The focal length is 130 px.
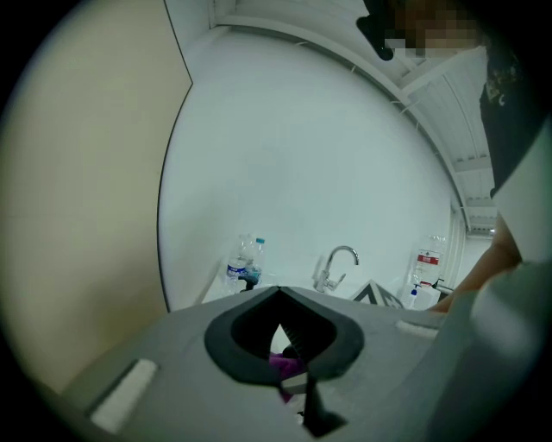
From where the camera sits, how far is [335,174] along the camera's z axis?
0.689 m

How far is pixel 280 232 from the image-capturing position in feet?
2.057

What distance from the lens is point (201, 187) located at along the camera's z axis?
0.540m

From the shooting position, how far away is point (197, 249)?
543 mm

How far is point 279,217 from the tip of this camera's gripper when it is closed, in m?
0.519

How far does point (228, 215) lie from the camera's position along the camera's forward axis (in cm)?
57.3

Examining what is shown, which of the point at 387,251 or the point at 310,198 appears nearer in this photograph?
the point at 310,198

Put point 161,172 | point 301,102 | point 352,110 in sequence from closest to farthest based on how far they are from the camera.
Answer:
point 161,172 → point 301,102 → point 352,110

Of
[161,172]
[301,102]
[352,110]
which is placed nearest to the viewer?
[161,172]

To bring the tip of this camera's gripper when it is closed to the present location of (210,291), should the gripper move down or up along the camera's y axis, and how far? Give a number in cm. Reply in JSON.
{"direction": "down", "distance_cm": 17.9}

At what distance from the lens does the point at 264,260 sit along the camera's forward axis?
614mm

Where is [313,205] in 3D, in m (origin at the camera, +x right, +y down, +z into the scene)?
(0.189, -0.080, 0.661)

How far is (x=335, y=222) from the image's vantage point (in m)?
0.692

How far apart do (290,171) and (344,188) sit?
34.3 centimetres

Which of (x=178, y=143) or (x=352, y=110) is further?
(x=352, y=110)

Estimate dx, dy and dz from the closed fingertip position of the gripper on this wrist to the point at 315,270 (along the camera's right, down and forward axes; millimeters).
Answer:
(200, 217, 561)

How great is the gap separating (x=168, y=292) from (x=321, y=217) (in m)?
0.898

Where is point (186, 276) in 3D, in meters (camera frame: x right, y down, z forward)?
(-0.439, 0.270, 0.530)

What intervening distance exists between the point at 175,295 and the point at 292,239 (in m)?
0.679

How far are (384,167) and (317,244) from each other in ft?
2.712

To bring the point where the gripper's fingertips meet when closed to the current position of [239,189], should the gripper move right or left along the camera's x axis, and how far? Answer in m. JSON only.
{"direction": "left", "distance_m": 0.183}

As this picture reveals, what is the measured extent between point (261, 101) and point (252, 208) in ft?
2.059

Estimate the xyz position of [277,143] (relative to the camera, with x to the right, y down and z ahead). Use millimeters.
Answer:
(0, -400, 612)

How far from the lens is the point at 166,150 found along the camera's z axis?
1.567 ft

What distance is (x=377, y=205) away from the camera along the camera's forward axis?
0.774 meters

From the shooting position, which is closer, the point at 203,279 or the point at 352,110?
the point at 203,279

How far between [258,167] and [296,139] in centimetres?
27.3
